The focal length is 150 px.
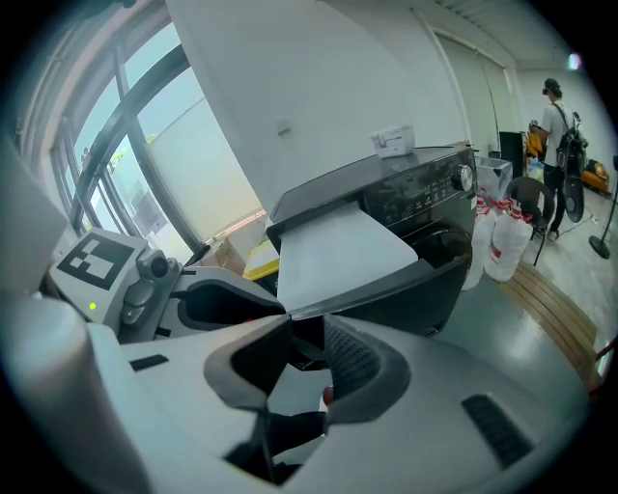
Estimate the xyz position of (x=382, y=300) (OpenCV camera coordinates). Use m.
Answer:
(0.060, 0.045, 0.107)

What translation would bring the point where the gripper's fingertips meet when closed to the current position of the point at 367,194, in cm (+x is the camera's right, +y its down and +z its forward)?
(11.3, -14.6, 14.0)

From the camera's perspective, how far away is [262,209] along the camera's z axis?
1.336m

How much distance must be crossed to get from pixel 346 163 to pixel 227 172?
1.018 metres

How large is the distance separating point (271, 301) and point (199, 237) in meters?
1.705

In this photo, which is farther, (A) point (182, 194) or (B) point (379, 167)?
(A) point (182, 194)

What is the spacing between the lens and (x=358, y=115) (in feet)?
2.621

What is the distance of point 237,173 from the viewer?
3.745 ft

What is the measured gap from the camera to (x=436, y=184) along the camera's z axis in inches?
9.58

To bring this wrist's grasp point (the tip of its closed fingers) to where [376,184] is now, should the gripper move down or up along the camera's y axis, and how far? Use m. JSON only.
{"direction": "up", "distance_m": 0.163}

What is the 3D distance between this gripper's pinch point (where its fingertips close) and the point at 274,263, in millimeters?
705

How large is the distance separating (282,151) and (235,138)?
1.104 feet

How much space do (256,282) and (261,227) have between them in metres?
0.757

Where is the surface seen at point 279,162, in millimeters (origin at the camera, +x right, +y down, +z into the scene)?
(-203, -564, 905)

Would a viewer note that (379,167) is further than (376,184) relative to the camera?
Yes

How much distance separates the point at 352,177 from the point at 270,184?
76.8 centimetres

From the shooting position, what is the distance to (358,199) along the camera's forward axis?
0.849ft

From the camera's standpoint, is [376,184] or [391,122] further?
[391,122]

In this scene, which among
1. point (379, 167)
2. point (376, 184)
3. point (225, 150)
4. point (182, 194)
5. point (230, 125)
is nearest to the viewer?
point (376, 184)

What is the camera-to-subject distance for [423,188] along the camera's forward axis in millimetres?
246

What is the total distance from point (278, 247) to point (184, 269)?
0.632ft

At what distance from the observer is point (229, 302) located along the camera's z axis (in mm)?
131

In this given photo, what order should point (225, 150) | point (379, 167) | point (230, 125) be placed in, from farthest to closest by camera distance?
point (225, 150) → point (230, 125) → point (379, 167)

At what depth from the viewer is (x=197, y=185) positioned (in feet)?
3.716

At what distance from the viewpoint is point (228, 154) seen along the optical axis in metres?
1.055

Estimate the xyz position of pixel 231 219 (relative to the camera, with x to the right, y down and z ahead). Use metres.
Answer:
(-0.781, -0.256, 1.342)

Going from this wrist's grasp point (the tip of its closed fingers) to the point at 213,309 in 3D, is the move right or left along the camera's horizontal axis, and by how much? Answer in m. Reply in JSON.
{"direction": "left", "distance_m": 0.093}
